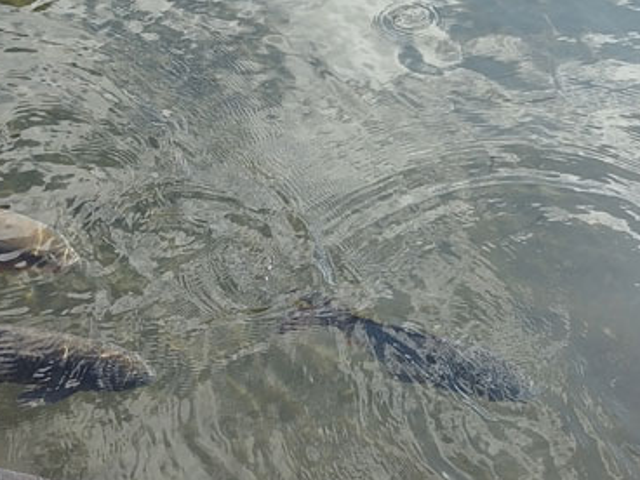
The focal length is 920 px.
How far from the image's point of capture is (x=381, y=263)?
5.81 meters

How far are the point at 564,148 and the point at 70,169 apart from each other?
11.5ft

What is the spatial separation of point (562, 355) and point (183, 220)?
100.0 inches

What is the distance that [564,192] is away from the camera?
640 centimetres

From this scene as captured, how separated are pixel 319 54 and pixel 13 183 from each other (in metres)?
2.63

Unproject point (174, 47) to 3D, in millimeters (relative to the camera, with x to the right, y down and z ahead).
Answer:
(-1118, -1491, 7477)

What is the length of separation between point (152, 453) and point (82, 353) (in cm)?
66

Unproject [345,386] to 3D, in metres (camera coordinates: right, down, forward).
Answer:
(0.14, 0.82, 5.08)

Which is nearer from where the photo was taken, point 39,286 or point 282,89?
point 39,286

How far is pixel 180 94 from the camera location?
7001 mm

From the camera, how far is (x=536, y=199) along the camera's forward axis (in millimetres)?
6334

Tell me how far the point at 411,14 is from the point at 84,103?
115 inches

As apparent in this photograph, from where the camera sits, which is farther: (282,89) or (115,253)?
(282,89)

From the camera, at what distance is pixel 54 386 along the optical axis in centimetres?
489

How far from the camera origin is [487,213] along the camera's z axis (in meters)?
6.22

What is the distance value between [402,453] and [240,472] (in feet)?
2.77

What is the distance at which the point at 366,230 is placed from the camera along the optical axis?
605cm

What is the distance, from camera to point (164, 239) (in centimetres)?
587

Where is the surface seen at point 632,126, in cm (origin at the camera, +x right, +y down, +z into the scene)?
(242, -89, 699)

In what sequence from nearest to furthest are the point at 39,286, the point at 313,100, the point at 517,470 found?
the point at 517,470 → the point at 39,286 → the point at 313,100

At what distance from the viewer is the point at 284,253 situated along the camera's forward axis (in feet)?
19.1

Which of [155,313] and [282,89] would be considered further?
[282,89]

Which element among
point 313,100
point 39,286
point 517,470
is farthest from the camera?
point 313,100
